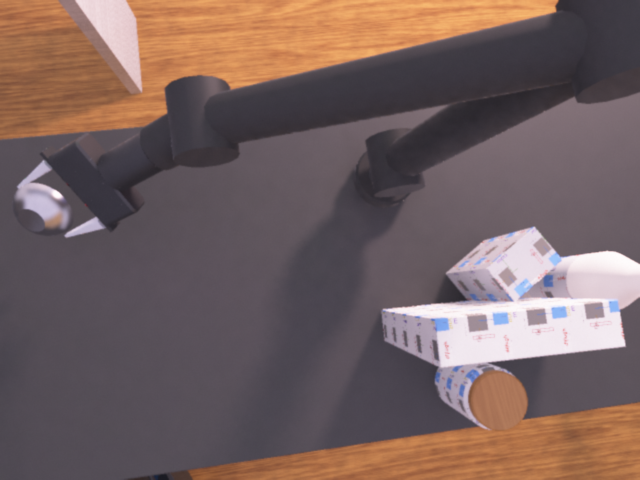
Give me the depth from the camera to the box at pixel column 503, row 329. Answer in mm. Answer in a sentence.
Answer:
The depth of the box at pixel column 503, row 329 is 498 mm.
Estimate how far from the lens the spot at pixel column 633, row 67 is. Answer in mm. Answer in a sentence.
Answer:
The z-distance from the camera to the spot at pixel column 633, row 67 is 353 mm.
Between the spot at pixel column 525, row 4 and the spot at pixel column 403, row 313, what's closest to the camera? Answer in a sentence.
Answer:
In this photo, of the spot at pixel column 525, row 4 and the spot at pixel column 403, row 313, the one closer to the camera is the spot at pixel column 403, row 313.
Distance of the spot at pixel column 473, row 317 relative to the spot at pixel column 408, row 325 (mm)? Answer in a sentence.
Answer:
The spot at pixel column 408, row 325 and the spot at pixel column 473, row 317 sit about 123 mm from each other.
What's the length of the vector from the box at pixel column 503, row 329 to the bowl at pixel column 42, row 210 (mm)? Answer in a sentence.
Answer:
In the real scene, the box at pixel column 503, row 329 and the bowl at pixel column 42, row 210 are separated by 606 mm, point to point.
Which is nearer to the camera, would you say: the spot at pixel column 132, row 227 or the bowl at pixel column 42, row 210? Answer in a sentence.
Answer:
Between the spot at pixel column 132, row 227 and the bowl at pixel column 42, row 210, the lens is nearest to the bowl at pixel column 42, row 210.
